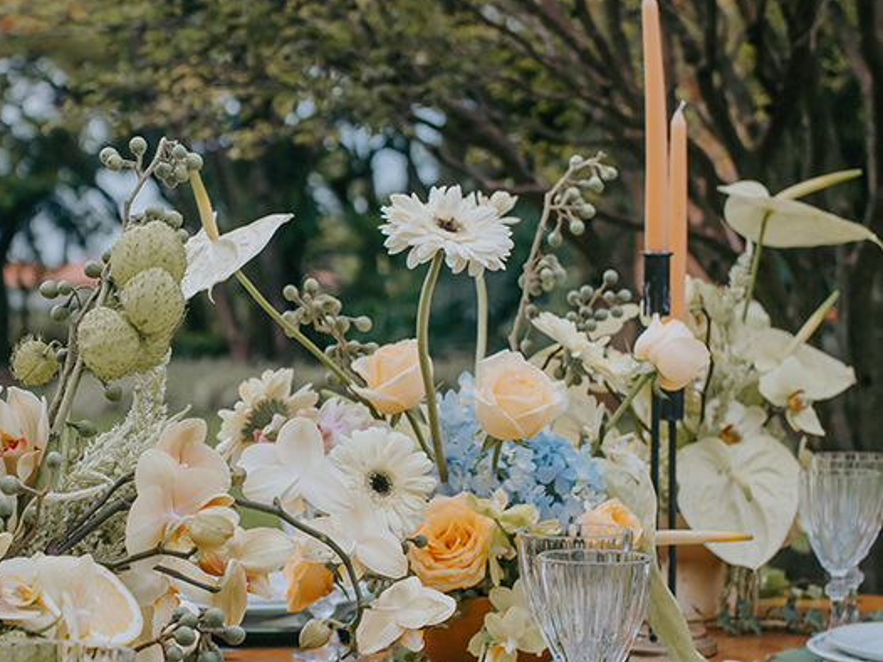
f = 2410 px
Q1. distance from camera to the black candle holder at [662, 404] in feet? No need to be exact.
A1. Looks like 6 ft.

Q2. Estimate the camera's range to the point at [428, 224]. (Unit: feet) No need to be exact.
A2. Depth: 6 ft.

Q3. The point at [611, 567] vs the orange taper candle at [655, 131]: is the first one farther from the camera?
A3. no

Q4. Depth of the point at [449, 513] from the viewer in feet? No need to be exact.
A4. Around 6 ft.

Q5. Judging from the image, how far is the point at [611, 567] from the point at [415, 232] in feet? No need to be exact.
A5. Roughly 1 ft in a straight line.

